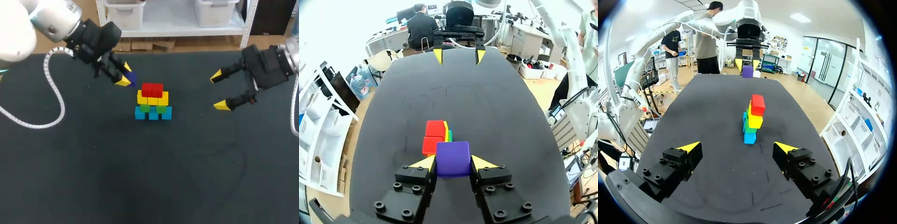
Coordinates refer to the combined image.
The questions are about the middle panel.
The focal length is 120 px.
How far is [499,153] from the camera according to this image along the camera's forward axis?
272mm

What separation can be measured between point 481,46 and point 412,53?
230.6 centimetres

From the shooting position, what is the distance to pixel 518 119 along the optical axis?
1.065ft

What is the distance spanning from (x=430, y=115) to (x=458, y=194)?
0.796 ft

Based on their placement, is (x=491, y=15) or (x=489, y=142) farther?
(x=491, y=15)

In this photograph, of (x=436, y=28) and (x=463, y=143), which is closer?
(x=463, y=143)

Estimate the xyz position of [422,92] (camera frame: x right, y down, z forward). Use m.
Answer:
(-0.102, -0.076, 0.443)

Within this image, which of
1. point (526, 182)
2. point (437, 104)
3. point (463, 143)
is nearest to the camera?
point (463, 143)

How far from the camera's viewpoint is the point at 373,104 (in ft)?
1.431

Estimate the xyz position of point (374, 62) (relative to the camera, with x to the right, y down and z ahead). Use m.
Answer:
(-1.024, -0.684, 1.302)

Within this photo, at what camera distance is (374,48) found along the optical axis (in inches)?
89.99

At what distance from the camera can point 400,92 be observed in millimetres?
459

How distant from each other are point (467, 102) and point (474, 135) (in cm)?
12.4

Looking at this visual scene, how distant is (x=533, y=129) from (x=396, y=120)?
1.460 feet

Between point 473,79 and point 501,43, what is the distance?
2510 mm

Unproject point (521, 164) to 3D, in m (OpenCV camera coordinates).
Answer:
(0.187, 0.138, 0.240)

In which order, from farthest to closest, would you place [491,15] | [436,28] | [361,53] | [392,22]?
[392,22], [361,53], [491,15], [436,28]

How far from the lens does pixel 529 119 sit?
0.317m

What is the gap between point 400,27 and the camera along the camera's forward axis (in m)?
1.803

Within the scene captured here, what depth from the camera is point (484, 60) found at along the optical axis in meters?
0.546

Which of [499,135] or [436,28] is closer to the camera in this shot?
[499,135]

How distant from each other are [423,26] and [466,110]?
5.717 feet

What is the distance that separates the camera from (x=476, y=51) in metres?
0.259
